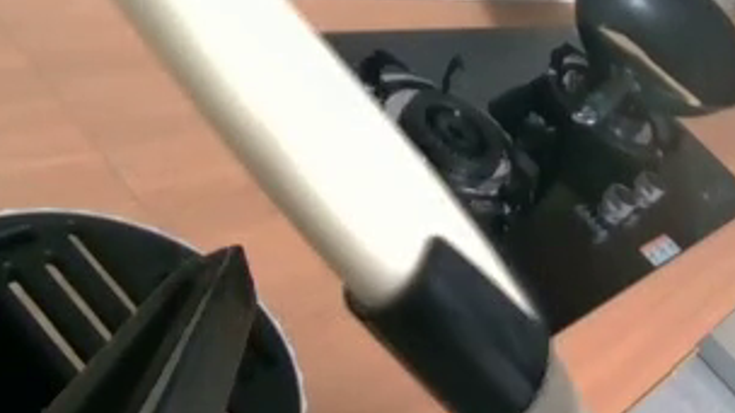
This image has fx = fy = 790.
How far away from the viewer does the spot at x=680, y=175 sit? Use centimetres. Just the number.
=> 90.9
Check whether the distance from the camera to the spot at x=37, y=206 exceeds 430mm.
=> Yes.
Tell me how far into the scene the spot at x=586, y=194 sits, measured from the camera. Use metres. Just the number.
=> 0.791
